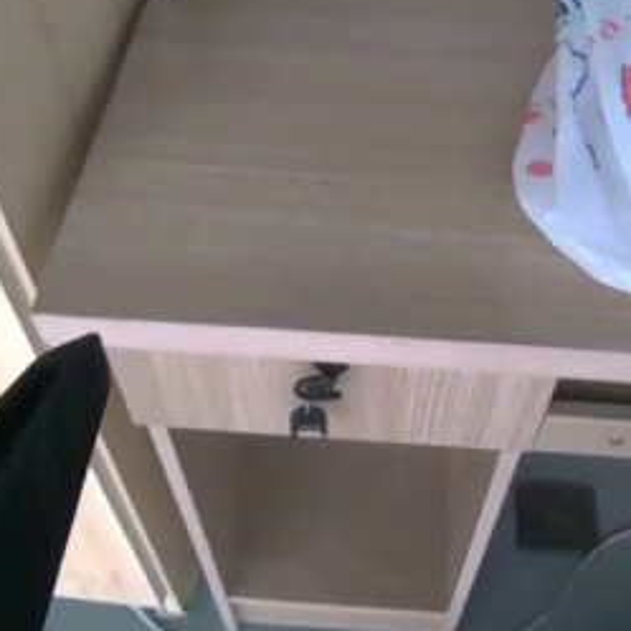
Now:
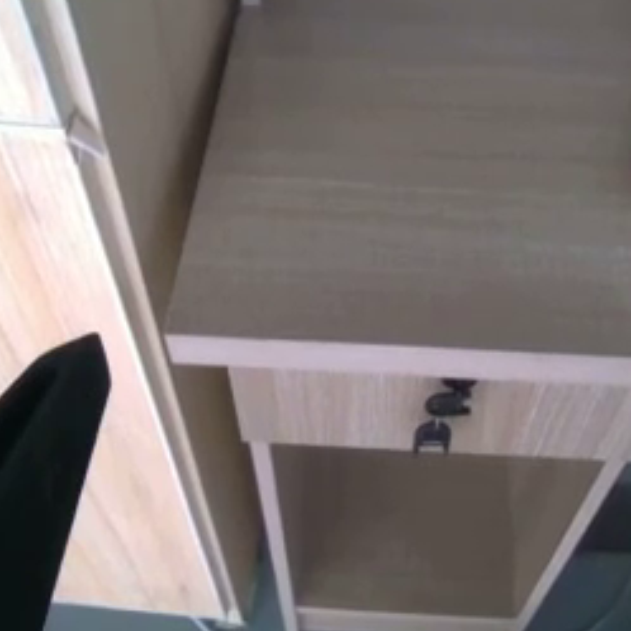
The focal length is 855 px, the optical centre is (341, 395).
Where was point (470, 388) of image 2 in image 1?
[340, 373]
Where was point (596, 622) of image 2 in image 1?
[536, 617]
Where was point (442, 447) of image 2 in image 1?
[320, 432]
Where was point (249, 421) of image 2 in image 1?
[137, 404]
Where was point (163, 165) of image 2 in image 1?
[49, 149]
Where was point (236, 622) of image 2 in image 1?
[176, 611]
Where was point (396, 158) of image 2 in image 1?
[284, 145]
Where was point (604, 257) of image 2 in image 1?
[478, 244]
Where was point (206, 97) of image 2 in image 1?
[107, 84]
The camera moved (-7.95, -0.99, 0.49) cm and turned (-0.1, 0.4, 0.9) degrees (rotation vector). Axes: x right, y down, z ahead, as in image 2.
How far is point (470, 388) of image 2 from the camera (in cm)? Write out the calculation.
Match in image 1: (340, 373)
Lens distortion: small
Corrected for the turn = (340, 373) rotated by (0.1, -0.4, -0.9) degrees = (334, 372)
Shift in x = 334 - 470 = -136 px
Pixels from centre = 334 - 341 = -7 px
Depth = (focal length * move right - pixels from centre * move ahead) / shift = (855 * (-7.95) - (-7) * 0.49) / (-136) = (-6797.25 - (-3.43)) / (-136) = -6793.82 / (-136) = 50.0 cm
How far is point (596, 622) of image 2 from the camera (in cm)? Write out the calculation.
Match in image 1: (536, 617)
Lens distortion: small
Corrected for the turn = (536, 617) rotated by (0.1, -0.4, -0.9) degrees = (533, 612)
Shift in x = 533 - 596 = -63 px
Pixels from centre = 533 - 341 = 192 px
Depth = (focal length * move right - pixels from centre * move ahead) / shift = (855 * (-7.95) - 192 * 0.49) / (-63) = (-6797.25 - 94.08) / (-63) = -6891.33 / (-63) = 109.4 cm
